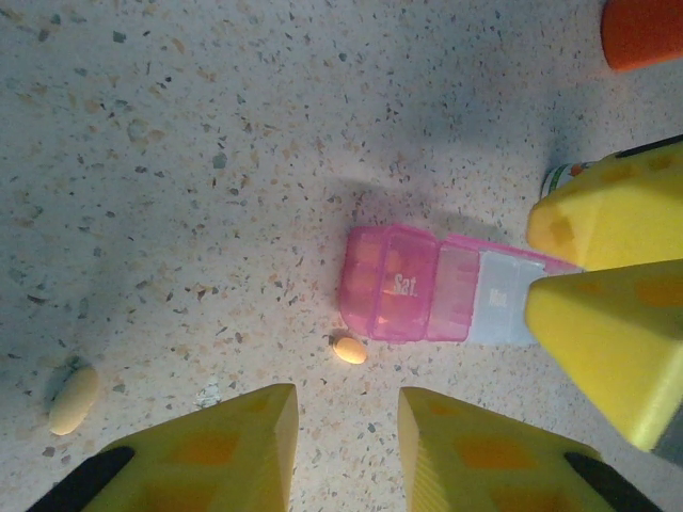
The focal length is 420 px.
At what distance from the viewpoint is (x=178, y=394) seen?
11.9cm

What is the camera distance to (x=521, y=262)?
0.624 ft

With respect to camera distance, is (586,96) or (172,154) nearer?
(172,154)

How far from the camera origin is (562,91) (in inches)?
10.14

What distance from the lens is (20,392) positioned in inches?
3.79

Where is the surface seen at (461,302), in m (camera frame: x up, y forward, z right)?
(-0.019, 0.164, 0.048)

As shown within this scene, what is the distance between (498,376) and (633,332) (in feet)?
0.51

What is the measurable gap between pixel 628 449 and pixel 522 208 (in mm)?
292

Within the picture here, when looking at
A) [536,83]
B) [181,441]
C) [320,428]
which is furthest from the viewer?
[536,83]

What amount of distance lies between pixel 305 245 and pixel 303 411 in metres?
0.06

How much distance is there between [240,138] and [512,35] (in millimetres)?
173

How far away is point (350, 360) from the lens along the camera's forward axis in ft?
0.51

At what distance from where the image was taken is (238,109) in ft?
0.41

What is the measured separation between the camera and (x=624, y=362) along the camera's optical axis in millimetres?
86

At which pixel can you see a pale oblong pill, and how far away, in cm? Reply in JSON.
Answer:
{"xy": [74, 400], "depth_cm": 10.0}

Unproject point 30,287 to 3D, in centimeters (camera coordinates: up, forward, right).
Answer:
(-0.8, 9.6, -7.3)

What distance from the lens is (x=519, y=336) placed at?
193 mm

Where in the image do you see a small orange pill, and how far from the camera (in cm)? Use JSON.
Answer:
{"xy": [349, 348], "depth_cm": 15.4}

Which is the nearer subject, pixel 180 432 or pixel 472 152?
pixel 180 432
